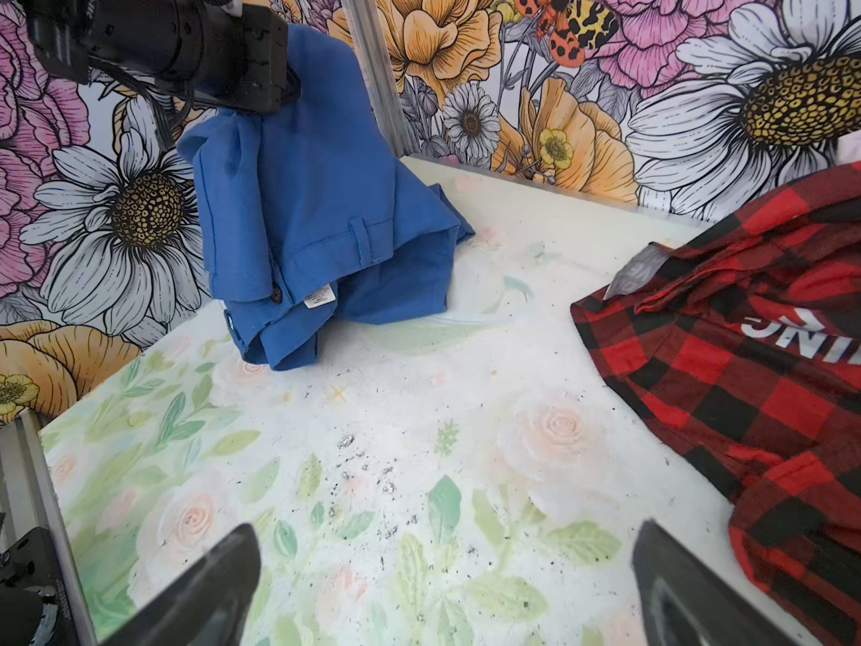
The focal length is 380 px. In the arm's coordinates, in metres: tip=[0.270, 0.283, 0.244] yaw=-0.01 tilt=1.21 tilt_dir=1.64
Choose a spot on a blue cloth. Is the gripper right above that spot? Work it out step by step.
Blue cloth: at (315, 211)
Spot straight below the gripper: (508, 635)
Error right in the image ≈ -0.144 m
Error up in the image ≈ 0.307 m
Image right, in the arm's axes = (cos(yaw), sin(yaw)) = (cos(-0.01), sin(-0.01)) = (1.000, -0.010)
Image up, in the arm's axes = (-sin(yaw), cos(yaw)) = (0.010, 1.000)
Move = error right × image right + error up × image up = -0.144 × (1.000, -0.010) + 0.307 × (0.010, 1.000) = (-0.141, 0.308) m
Goal = tip + move = (0.270, 0.283) + (-0.141, 0.308) = (0.129, 0.591) m
Length of the move = √((-0.141)² + 0.308²) = 0.339 m
Lined up (within 0.02 m)? 0.339 ≥ 0.02, so no
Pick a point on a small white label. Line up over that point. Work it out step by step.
Small white label: at (318, 298)
Spot straight below the gripper: (508, 635)
Error right in the image ≈ -0.159 m
Error up in the image ≈ 0.256 m
Image right, in the arm's axes = (cos(yaw), sin(yaw)) = (cos(-0.01), sin(-0.01)) = (1.000, -0.010)
Image up, in the arm's axes = (-sin(yaw), cos(yaw)) = (0.010, 1.000)
Move = error right × image right + error up × image up = -0.159 × (1.000, -0.010) + 0.256 × (0.010, 1.000) = (-0.156, 0.258) m
Goal = tip + move = (0.270, 0.283) + (-0.156, 0.258) = (0.114, 0.541) m
Length of the move = √((-0.156)² + 0.258²) = 0.301 m
Lined up before the move (within 0.02 m)? 0.301 ≥ 0.02, so no
